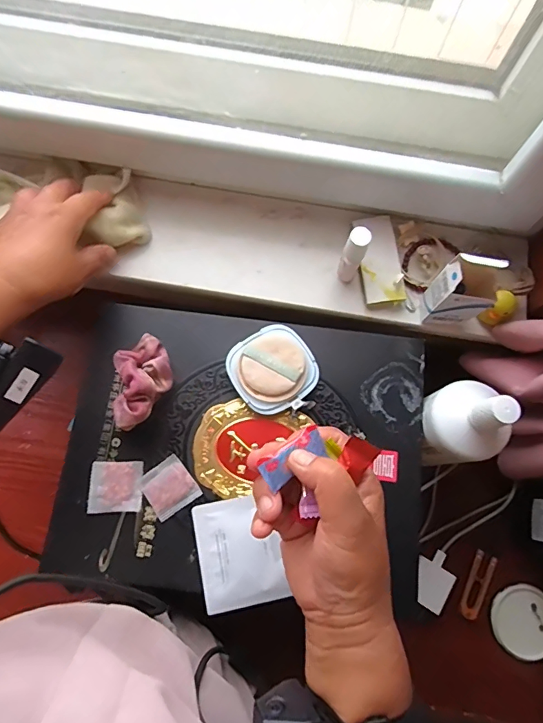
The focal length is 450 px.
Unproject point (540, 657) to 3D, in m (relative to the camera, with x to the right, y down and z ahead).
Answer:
(0.275, 0.303, 0.462)

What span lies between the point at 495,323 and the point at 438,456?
0.13 meters

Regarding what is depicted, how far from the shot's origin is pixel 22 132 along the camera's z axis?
1.380 ft

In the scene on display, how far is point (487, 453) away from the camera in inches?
14.86

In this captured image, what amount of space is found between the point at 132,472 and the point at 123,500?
23mm

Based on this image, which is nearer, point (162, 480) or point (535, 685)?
point (162, 480)

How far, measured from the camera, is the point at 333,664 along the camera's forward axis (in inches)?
10.15

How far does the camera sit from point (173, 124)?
39.5 centimetres

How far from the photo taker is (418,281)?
0.44m

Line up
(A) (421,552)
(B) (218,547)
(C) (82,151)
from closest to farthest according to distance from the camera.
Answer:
(B) (218,547)
(C) (82,151)
(A) (421,552)

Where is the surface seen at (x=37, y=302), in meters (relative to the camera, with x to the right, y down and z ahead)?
(-0.175, -0.044, 0.338)

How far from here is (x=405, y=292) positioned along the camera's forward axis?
428mm

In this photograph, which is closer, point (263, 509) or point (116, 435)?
point (263, 509)

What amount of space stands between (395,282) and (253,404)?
0.575ft

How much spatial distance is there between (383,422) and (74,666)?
0.932ft

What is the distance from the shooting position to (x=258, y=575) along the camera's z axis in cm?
36.4

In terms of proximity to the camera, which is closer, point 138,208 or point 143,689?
point 143,689

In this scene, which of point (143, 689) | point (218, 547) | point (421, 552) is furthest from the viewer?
point (421, 552)

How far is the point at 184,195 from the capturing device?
0.46m

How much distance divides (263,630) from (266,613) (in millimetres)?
13

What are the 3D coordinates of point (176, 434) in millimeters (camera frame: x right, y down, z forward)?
(-84, 64, 401)

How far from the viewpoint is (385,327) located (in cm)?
44.4

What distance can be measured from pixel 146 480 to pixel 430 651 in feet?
1.11
